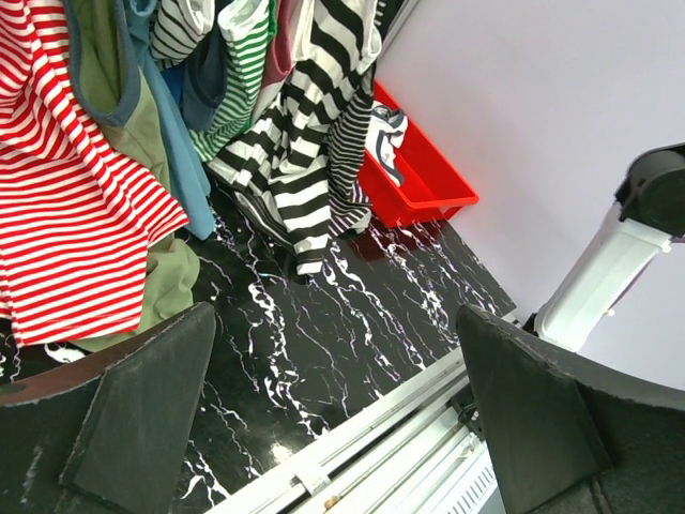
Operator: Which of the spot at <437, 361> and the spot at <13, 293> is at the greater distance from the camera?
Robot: As for the spot at <437, 361> and the spot at <13, 293>, the farther away is the spot at <437, 361>.
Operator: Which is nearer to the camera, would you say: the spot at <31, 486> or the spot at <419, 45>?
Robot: Between the spot at <31, 486> and the spot at <419, 45>, the one closer to the camera is the spot at <31, 486>.
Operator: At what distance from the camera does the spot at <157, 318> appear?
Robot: Seen from the camera, the spot at <157, 318> lies at a depth of 0.421 meters.
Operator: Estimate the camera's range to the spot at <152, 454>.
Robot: The depth of the spot at <152, 454> is 0.099 meters.
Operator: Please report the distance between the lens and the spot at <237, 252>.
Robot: The range from the camera to the spot at <237, 252> is 0.553 meters.
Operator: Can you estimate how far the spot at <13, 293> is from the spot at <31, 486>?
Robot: Between the spot at <31, 486> and the spot at <13, 293>, the distance is 0.359 meters.
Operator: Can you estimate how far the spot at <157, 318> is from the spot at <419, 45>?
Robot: The 3D distance between the spot at <419, 45> and the spot at <157, 318> comes to 0.875 meters.
